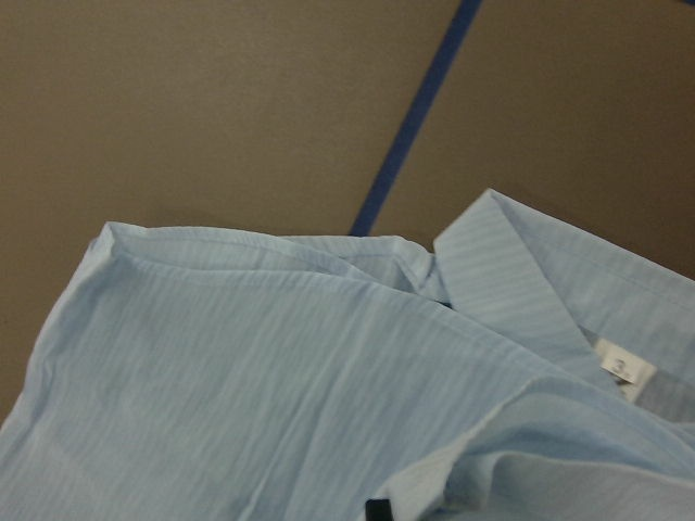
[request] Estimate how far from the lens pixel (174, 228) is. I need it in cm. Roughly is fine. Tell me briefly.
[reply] The distance from the camera to pixel (174, 228) is 29 centimeters.
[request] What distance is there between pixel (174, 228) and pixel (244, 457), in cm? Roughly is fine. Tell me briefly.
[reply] From pixel (174, 228) to pixel (244, 457) it is 13 centimeters.
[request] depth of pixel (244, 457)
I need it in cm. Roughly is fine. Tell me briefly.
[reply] Pixel (244, 457) is at a depth of 26 centimeters.
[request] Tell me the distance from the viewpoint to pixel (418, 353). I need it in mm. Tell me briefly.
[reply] In this image, the depth of pixel (418, 353) is roughly 248 millimeters.
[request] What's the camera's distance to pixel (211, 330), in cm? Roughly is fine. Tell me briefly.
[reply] Pixel (211, 330) has a depth from the camera of 28 centimeters.
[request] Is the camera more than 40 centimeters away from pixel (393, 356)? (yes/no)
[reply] No
